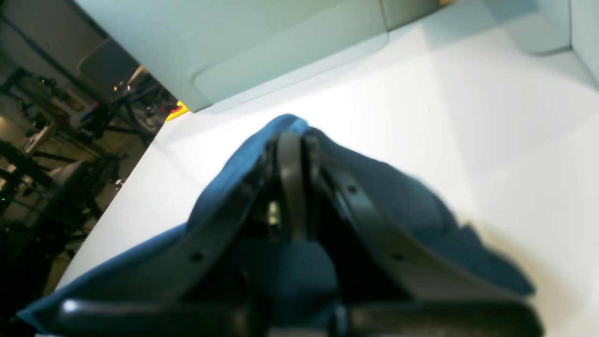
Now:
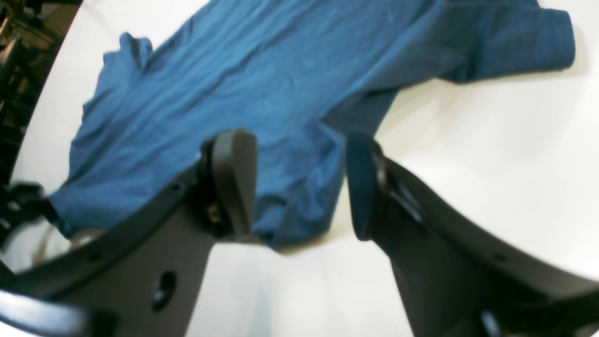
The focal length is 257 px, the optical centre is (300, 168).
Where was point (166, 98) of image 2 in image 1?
hidden
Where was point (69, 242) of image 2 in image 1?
out of view
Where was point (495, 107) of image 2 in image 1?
[544, 253]
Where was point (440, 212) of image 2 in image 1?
on the gripper
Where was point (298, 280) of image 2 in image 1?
out of view
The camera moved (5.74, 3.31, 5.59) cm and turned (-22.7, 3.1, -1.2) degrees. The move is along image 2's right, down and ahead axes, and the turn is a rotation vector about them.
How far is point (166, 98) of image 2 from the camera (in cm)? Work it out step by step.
Match in image 1: hidden, so can't triangulate
Depth by eye ≈ 39.9 cm
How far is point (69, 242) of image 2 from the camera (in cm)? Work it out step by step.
Match in image 1: out of view, so can't triangulate
Depth by eye ≈ 39.3 cm
